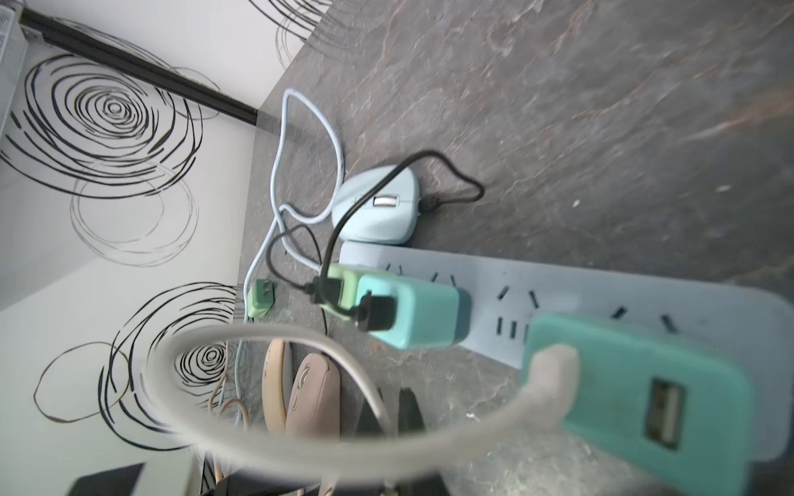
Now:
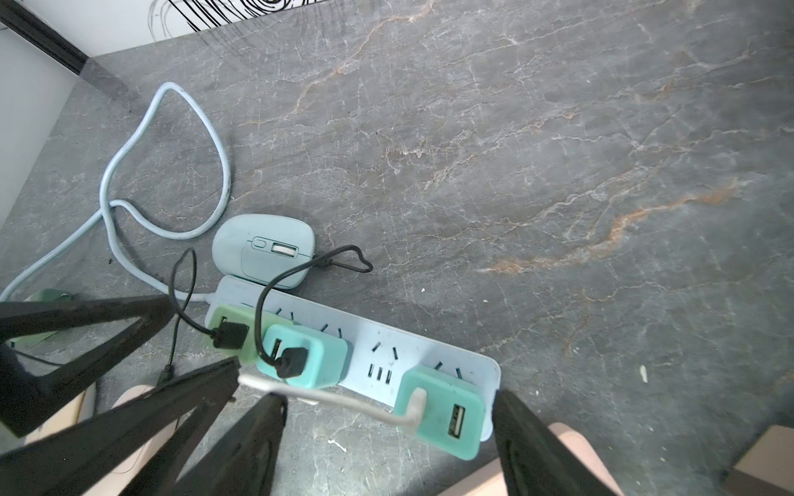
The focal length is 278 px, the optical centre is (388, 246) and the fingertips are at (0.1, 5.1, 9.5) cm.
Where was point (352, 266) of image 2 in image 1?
[461, 198]
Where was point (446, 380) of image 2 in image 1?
[630, 333]
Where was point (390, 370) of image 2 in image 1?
[529, 324]
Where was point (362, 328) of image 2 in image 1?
[481, 271]
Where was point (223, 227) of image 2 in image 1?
[335, 196]
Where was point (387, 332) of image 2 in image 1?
[517, 271]
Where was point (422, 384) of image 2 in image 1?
[567, 337]
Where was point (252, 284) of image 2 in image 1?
[363, 245]
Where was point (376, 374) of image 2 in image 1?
[509, 331]
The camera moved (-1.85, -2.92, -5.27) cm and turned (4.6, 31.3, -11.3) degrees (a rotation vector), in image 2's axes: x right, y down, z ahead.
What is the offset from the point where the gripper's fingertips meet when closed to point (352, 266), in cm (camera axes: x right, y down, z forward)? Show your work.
Same point in image 1: (461, 198)
Lens distortion: small, but non-square pixels can throw off triangulation
Depth by eye ≈ 22.9 cm
Right of the camera = (x - centre x) * depth / focal length = (352 - 388) * 22.9 / 278 = -3.0 cm
Down from the camera = (y - centre y) * depth / focal length = (266 - 246) * 22.9 / 278 = 1.6 cm
Offset = (right, down, depth) - fingertips = (-3.0, 1.6, 22.9) - (0.1, 5.1, 9.5) = (-3.1, -3.5, 13.4) cm
Would closing now pinch that exact spot? no
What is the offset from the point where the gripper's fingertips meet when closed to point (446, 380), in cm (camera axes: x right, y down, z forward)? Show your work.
Same point in image 1: (630, 333)
Lens distortion: small
With the camera's turn undone = (630, 333) rotated by (-4.6, -31.3, 11.3) degrees = (422, 359)
Parallax in x = 422 - 446 = -24 px
Pixels from centre = 422 - 388 = 34 px
Depth = (focal length * move right - pixels from centre * move ahead) / parallax = (278 * (-1.85) - 34 * (-5.27)) / (-24) = (-514.3 - (-179.18)) / (-24) = -335.12 / (-24) = 14.0 cm
Right of the camera ≈ 2.9 cm
Down from the camera ≈ 6.3 cm
Offset = (right, down, depth) - fingertips = (2.9, 6.3, 14.0) - (0.1, 5.1, 9.5) = (2.8, 1.2, 4.5) cm
Would closing now pinch that exact spot? no
